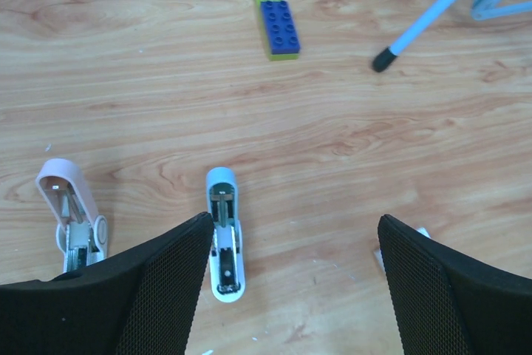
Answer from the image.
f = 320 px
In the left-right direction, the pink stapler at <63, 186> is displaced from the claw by 15 cm left.
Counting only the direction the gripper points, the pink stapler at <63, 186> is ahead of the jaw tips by 5 cm.
